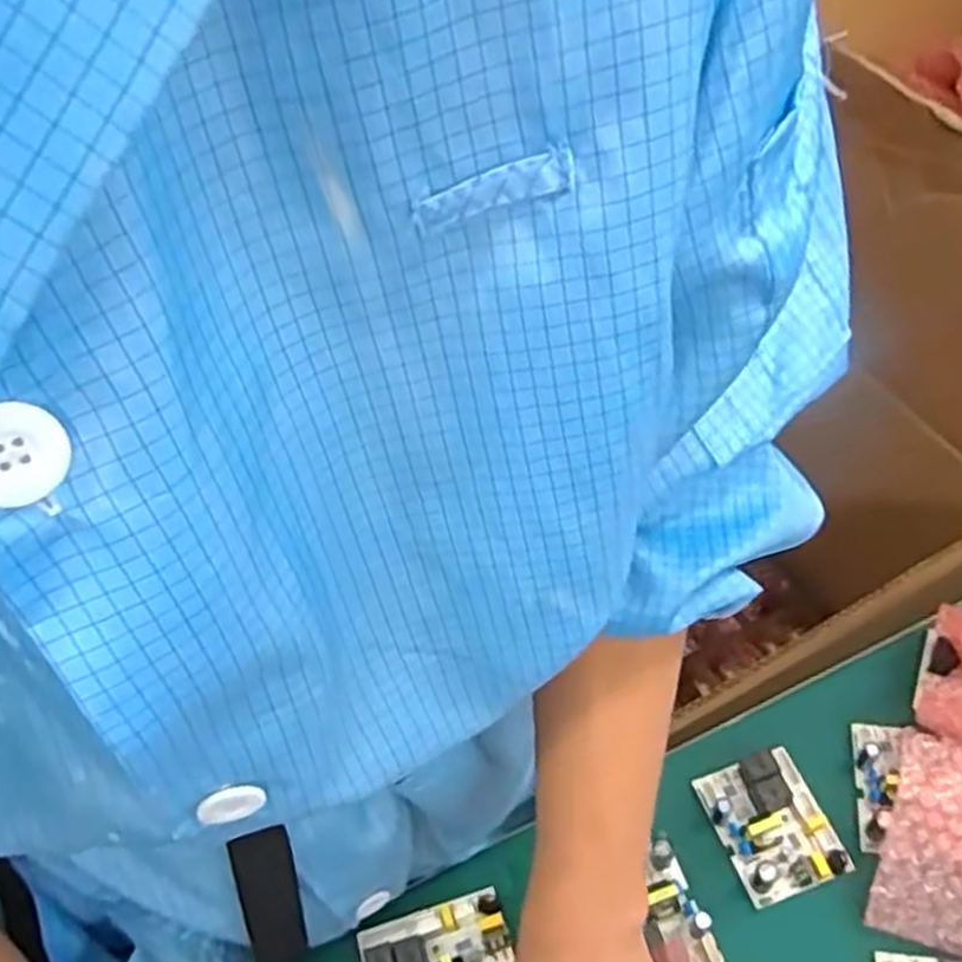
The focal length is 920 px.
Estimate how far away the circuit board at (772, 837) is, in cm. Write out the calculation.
Edges: (739, 760), (806, 892)
True span ≈ 8.5 cm
Span in pixels = √((806 − 739)² + (892 − 760)²) = 148 px
Depth = focal length × true span ÷ span in pixels = 920 × 8.5 ÷ 148 = 52.8 cm
